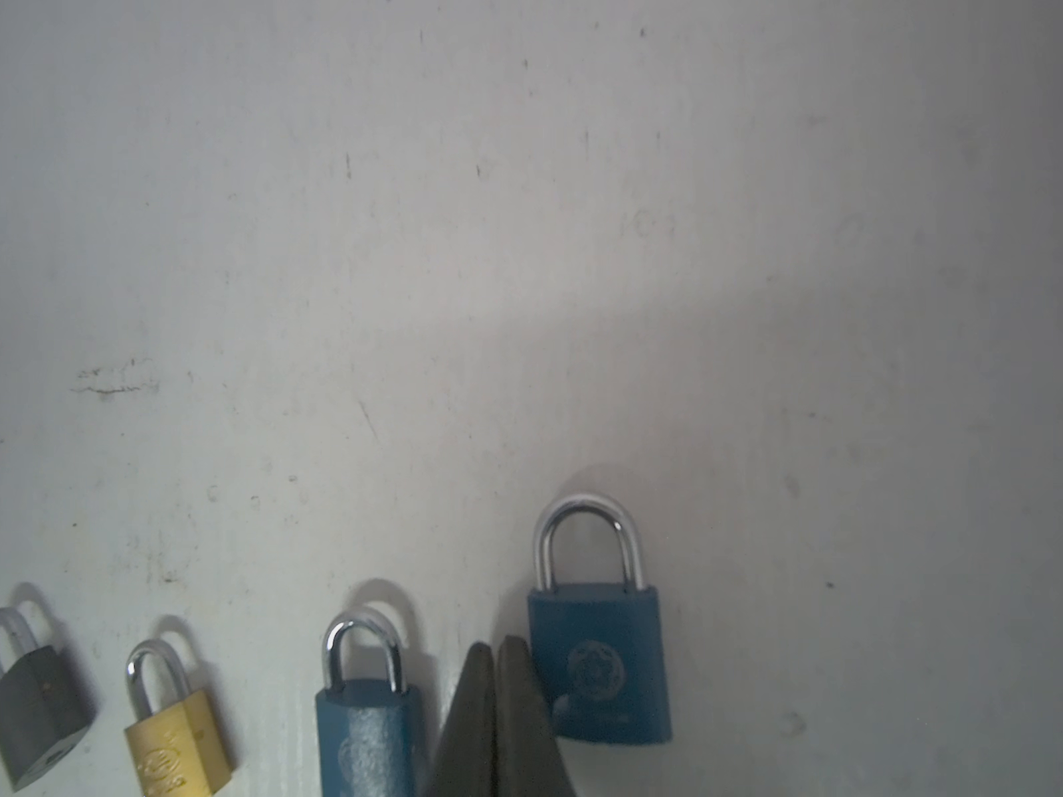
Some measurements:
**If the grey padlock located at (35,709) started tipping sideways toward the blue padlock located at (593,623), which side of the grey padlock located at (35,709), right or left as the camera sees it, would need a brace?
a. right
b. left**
a

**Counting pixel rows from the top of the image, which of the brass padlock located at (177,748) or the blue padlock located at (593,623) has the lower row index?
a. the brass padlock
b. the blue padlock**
b

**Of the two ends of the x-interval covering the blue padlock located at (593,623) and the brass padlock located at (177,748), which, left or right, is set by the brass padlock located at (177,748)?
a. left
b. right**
a

